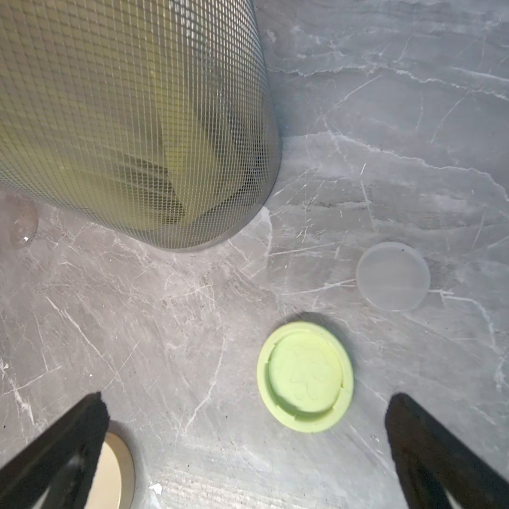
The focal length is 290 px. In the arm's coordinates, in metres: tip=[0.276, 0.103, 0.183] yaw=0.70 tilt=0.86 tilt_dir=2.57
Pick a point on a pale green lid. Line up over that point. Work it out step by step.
Pale green lid: pixel (304, 379)
Going straight down, the gripper lands at: (312, 377)
Offset right in the picture ≈ -0.008 m
Offset up in the picture ≈ -0.001 m
Picture right, in the arm's axes = (cos(yaw), sin(yaw)) = (cos(0.70), sin(0.70)) = (0.765, 0.644)
Picture up, in the arm's axes = (-sin(yaw), cos(yaw)) = (-0.644, 0.765)
Move = offset right × picture right + offset up × picture up = -0.008 × (0.765, 0.644) + (-0.001) × (-0.644, 0.765) = (-0.005, -0.006) m
Goal = tip + move = (0.276, 0.103) + (-0.005, -0.006) = (0.271, 0.097) m
Length of the move = √((-0.005)² + (-0.006)²) = 0.008 m
Lined up already (within 0.02 m)? 0.008 < 0.02, so yes
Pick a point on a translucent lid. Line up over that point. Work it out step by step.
Translucent lid: pixel (392, 276)
Going straight down, the gripper lands at: (312, 377)
Offset right in the picture ≈ 0.072 m
Offset up in the picture ≈ 0.074 m
Picture right, in the arm's axes = (cos(yaw), sin(yaw)) = (cos(0.70), sin(0.70)) = (0.765, 0.644)
Picture up, in the arm's axes = (-sin(yaw), cos(yaw)) = (-0.644, 0.765)
Move = offset right × picture right + offset up × picture up = 0.072 × (0.765, 0.644) + 0.074 × (-0.644, 0.765) = (0.007, 0.103) m
Goal = tip + move = (0.276, 0.103) + (0.007, 0.103) = (0.283, 0.206) m
Length of the move = √(0.007² + 0.103²) = 0.103 m
Lined up already (within 0.02 m)? 0.103 ≥ 0.02, so no
